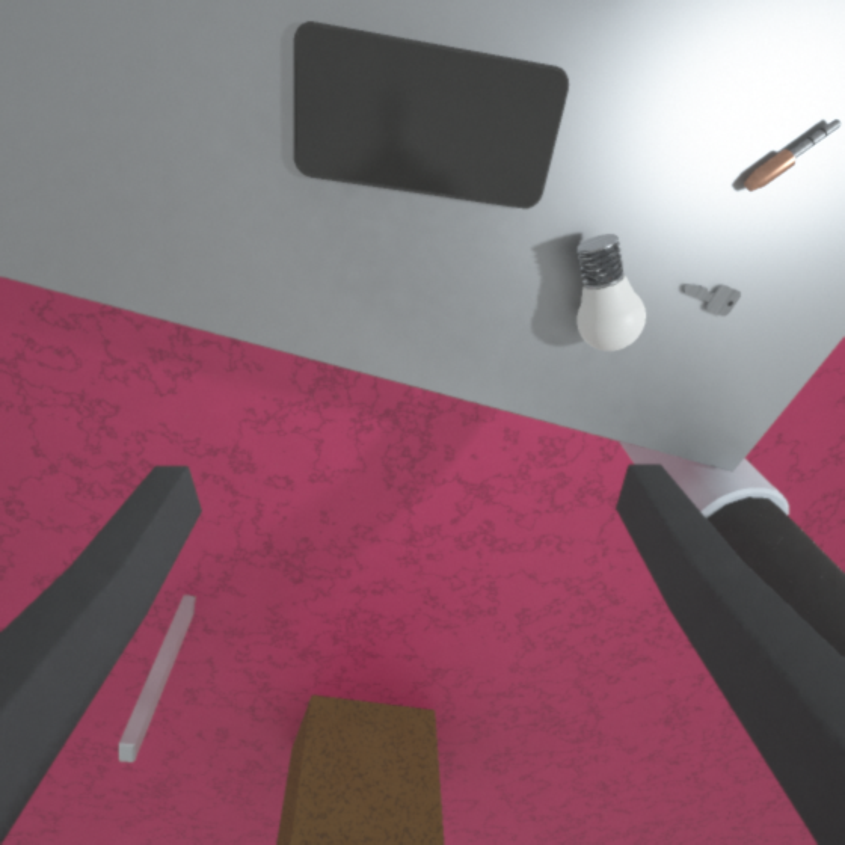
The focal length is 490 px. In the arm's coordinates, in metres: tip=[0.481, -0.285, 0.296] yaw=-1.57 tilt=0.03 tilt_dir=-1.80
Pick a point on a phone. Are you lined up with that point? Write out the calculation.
Phone: pixel (423, 116)
Spot straight below the gripper: (399, 244)
Offset right in the image ≈ 0.015 m
Offset up in the image ≈ 0.072 m
Image right, in the arm's axes = (cos(yaw), sin(yaw)) = (cos(-1.57), sin(-1.57)) = (0.001, -1.000)
Image up, in the arm's axes = (-sin(yaw), cos(yaw)) = (1.000, 0.001)
Move = offset right × image right + offset up × image up = 0.015 × (0.001, -1.000) + 0.072 × (1.000, 0.001) = (0.072, -0.015) m
Target = tip + move = (0.481, -0.285) + (0.072, -0.015) = (0.553, -0.300) m
Length of the move = √(0.072² + (-0.015)²) = 0.074 m
Lined up (within 0.02 m)? 0.074 ≥ 0.02, so no
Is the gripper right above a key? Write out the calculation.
Key: pixel (714, 298)
Spot straight below the gripper: (399, 244)
Offset right in the image ≈ 0.224 m
Offset up in the image ≈ -0.037 m
Image right, in the arm's axes = (cos(yaw), sin(yaw)) = (cos(-1.57), sin(-1.57)) = (0.001, -1.000)
Image up, in the arm's axes = (-sin(yaw), cos(yaw)) = (1.000, 0.001)
Move = offset right × image right + offset up × image up = 0.224 × (0.001, -1.000) + (-0.037) × (1.000, 0.001) = (-0.037, -0.224) m
Target = tip + move = (0.481, -0.285) + (-0.037, -0.224) = (0.444, -0.509) m
Length of the move = √((-0.037)² + (-0.224)²) = 0.227 m
Lined up (within 0.02 m)? 0.227 ≥ 0.02, so no
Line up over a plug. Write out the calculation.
Plug: pixel (786, 159)
Spot straight below the gripper: (399, 244)
Offset right in the image ≈ 0.236 m
Offset up in the image ≈ 0.052 m
Image right, in the arm's axes = (cos(yaw), sin(yaw)) = (cos(-1.57), sin(-1.57)) = (0.001, -1.000)
Image up, in the arm's axes = (-sin(yaw), cos(yaw)) = (1.000, 0.001)
Move = offset right × image right + offset up × image up = 0.236 × (0.001, -1.000) + 0.052 × (1.000, 0.001) = (0.052, -0.236) m
Target = tip + move = (0.481, -0.285) + (0.052, -0.236) = (0.533, -0.521) m
Length of the move = √(0.052² + (-0.236)²) = 0.242 m
Already lined up (within 0.02 m)? 0.242 ≥ 0.02, so no
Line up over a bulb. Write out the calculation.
Bulb: pixel (607, 296)
Spot straight below the gripper: (399, 244)
Offset right in the image ≈ 0.132 m
Offset up in the image ≈ -0.024 m
Image right, in the arm's axes = (cos(yaw), sin(yaw)) = (cos(-1.57), sin(-1.57)) = (0.001, -1.000)
Image up, in the arm's axes = (-sin(yaw), cos(yaw)) = (1.000, 0.001)
Move = offset right × image right + offset up × image up = 0.132 × (0.001, -1.000) + (-0.024) × (1.000, 0.001) = (-0.024, -0.132) m
Target = tip + move = (0.481, -0.285) + (-0.024, -0.132) = (0.457, -0.417) m
Length of the move = √((-0.024)² + (-0.132)²) = 0.134 m
Already lined up (within 0.02 m)? 0.134 ≥ 0.02, so no
